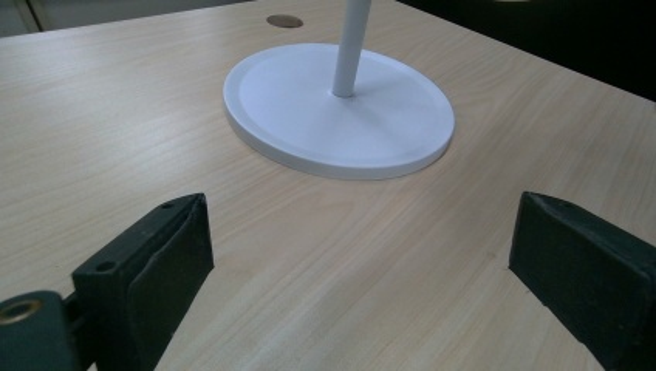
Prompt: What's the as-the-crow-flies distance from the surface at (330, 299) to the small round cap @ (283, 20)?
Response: approximately 38.7 cm

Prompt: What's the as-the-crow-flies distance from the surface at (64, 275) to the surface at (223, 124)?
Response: approximately 14.7 cm

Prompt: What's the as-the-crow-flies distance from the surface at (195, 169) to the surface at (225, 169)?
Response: approximately 1.9 cm

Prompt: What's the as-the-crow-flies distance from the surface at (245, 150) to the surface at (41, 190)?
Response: approximately 12.5 cm

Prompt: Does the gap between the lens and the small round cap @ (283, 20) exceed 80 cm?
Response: no

